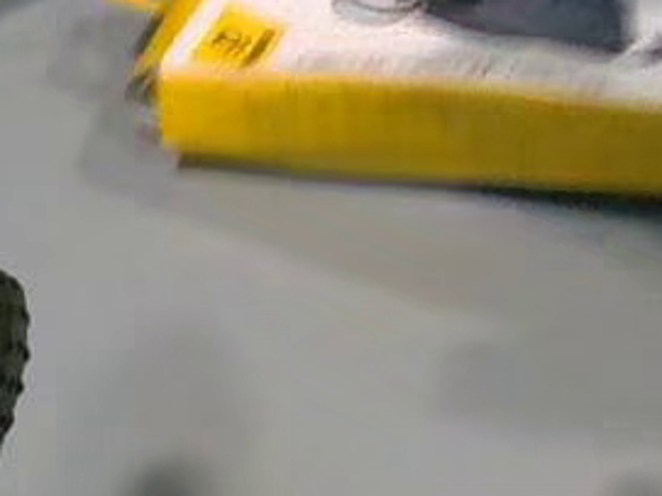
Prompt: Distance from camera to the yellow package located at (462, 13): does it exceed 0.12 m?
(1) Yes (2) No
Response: 1

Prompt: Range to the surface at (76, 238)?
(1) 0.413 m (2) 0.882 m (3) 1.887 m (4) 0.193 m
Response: 4

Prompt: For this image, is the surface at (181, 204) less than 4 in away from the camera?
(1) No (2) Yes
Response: 1

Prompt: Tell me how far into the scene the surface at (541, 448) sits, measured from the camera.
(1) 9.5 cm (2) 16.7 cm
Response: 2

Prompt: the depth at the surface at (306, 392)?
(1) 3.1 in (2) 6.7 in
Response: 2

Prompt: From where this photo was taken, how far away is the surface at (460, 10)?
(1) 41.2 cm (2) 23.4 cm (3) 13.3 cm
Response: 2

